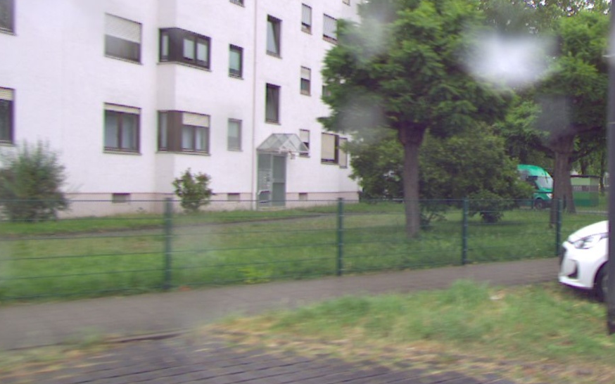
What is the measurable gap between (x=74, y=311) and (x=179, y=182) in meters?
17.8

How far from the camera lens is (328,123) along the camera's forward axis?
13.7 m

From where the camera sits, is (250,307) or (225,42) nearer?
(250,307)

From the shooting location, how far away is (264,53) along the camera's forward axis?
29282 mm

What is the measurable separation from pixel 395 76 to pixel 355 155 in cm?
591

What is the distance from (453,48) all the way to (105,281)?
21.2 ft

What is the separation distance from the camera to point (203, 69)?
26.0 metres

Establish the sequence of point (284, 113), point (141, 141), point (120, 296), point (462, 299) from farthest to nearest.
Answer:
point (284, 113) → point (141, 141) → point (120, 296) → point (462, 299)

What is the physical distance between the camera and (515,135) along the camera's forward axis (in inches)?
1090

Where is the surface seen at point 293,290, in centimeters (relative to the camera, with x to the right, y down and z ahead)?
(-15, 116, 863)

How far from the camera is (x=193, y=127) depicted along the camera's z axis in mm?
25841

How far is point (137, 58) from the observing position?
24.6m

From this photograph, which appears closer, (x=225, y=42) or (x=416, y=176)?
(x=416, y=176)

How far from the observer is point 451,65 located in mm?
12027

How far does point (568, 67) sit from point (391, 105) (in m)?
4.50

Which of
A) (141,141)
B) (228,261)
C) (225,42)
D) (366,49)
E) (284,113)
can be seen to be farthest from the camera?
(284,113)

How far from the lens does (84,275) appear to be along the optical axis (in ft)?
28.8

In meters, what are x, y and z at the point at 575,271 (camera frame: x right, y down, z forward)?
(3.43, 0.98, 8.54)

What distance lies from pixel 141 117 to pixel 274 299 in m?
17.7

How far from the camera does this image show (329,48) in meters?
11.9

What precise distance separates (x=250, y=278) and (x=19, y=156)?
437 inches

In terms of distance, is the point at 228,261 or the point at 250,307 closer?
the point at 250,307

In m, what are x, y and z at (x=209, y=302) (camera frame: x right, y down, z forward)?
(-1.04, 1.16, 7.89)
